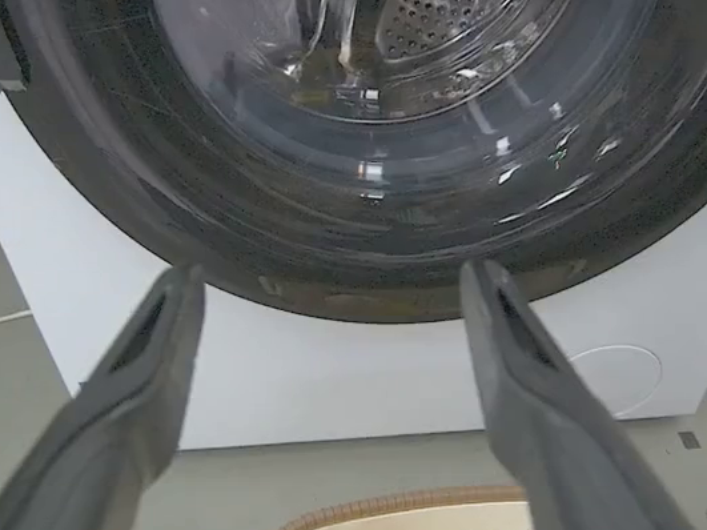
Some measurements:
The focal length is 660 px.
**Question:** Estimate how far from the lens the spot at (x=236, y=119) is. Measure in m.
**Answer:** approx. 0.450 meters

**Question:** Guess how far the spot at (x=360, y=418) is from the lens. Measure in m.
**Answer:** approx. 0.637 meters

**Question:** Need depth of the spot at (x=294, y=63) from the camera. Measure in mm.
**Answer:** approx. 449 millimeters

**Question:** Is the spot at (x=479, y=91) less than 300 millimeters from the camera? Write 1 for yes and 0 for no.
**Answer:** 0

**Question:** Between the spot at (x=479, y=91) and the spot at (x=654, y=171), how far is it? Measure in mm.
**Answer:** approx. 135 millimeters

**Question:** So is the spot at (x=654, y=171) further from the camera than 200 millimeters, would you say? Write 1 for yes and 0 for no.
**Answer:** 1

